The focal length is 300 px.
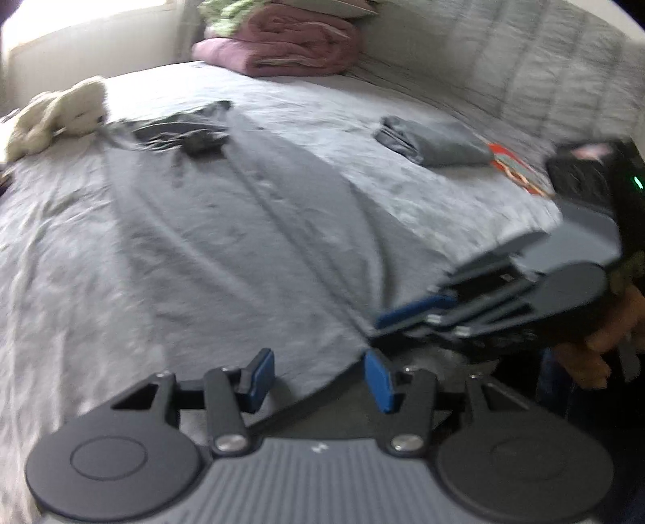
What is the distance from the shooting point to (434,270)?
0.258 m

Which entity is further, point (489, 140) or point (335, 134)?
point (489, 140)

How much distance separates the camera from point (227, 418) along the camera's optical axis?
67 mm

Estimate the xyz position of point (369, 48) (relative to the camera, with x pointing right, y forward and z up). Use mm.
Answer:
(208, 952, 972)

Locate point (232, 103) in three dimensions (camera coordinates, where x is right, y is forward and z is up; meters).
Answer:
(-0.195, 0.574, 0.409)

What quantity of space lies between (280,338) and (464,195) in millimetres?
366

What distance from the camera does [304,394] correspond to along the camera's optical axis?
16.5 centimetres

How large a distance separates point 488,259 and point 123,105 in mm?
853

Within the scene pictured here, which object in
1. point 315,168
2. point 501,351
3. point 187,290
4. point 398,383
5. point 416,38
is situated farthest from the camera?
point 416,38

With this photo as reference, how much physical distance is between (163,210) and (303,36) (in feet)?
3.389

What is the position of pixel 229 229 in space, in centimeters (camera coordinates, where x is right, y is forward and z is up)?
(-7.9, 25.7, 4.8)

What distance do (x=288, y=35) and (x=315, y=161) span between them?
2.911 feet

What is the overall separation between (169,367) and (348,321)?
0.124m

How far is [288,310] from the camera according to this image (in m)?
0.206

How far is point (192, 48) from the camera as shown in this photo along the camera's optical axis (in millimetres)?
1606

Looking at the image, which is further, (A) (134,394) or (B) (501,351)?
(B) (501,351)

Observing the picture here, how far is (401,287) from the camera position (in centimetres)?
23.8

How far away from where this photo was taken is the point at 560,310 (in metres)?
0.099

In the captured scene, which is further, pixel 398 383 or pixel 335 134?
pixel 335 134

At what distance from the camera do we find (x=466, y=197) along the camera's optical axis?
399 mm

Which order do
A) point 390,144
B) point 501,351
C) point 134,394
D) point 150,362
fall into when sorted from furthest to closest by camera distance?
point 390,144 > point 150,362 > point 501,351 > point 134,394

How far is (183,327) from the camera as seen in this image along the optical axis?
0.182 meters

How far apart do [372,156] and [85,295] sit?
0.417 metres
